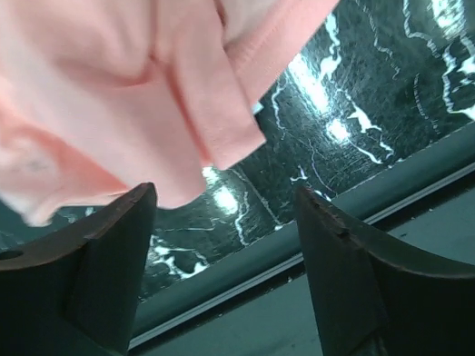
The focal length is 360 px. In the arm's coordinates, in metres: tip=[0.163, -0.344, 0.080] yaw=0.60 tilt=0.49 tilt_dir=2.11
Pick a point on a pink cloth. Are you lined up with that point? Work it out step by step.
Pink cloth: pixel (107, 61)
Spot straight below the gripper: (223, 150)
Error right in the image ~ -0.053 m
Error up in the image ~ 0.051 m
Image right, in the arm's axes = (cos(yaw), sin(yaw)) = (cos(0.60), sin(0.60)) = (0.825, 0.565)
Image up, in the arm's axes = (-sin(yaw), cos(yaw)) = (-0.565, 0.825)
Move = error right * image right + error up * image up = -0.053 * (0.825, 0.565) + 0.051 * (-0.565, 0.825) = (-0.073, 0.012) m
Goal = tip + move = (0.163, -0.344) + (-0.073, 0.012) = (0.090, -0.332) m
Distance to move = sqrt((-0.073)**2 + 0.012**2) = 0.074 m
Lined up (within 0.02 m)? 0.074 >= 0.02, so no
